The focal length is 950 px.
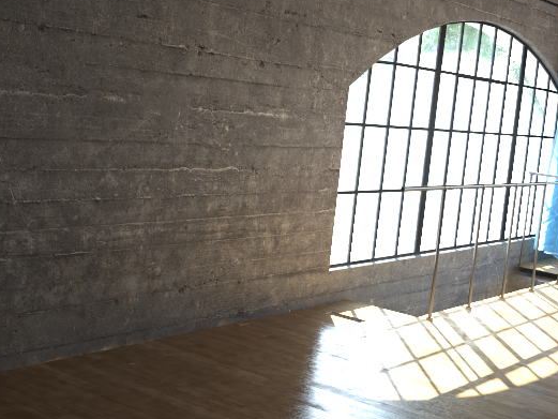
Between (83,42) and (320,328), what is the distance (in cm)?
218

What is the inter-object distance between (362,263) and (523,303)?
123cm

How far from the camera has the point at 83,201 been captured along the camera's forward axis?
14.0ft

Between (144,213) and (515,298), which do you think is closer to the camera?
(144,213)

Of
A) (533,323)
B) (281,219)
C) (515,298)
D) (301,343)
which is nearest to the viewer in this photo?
(301,343)

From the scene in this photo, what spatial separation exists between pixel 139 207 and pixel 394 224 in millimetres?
16752

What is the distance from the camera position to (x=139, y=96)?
4.43 m

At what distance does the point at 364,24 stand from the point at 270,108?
1.05 m

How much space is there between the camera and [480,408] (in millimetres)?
4228

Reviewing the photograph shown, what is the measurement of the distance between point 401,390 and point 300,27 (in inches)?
84.6

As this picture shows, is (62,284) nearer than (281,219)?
Yes

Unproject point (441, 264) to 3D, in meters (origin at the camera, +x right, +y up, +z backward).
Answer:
(1.24, -0.42, -7.25)

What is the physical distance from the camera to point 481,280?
311 inches

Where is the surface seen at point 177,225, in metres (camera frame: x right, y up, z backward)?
(-0.51, -0.08, -4.78)

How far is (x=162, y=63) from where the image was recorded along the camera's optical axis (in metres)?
4.51

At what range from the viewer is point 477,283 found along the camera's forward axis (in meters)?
7.83

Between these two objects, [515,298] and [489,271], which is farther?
[489,271]

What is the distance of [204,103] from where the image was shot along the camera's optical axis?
4795mm

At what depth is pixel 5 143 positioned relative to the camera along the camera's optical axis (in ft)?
12.7

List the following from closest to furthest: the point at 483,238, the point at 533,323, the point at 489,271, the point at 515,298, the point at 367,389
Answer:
the point at 367,389
the point at 533,323
the point at 515,298
the point at 489,271
the point at 483,238

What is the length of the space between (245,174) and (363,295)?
1.63 m

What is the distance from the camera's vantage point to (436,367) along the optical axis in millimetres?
4831

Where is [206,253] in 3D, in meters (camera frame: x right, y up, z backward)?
(-0.38, -0.23, -5.00)
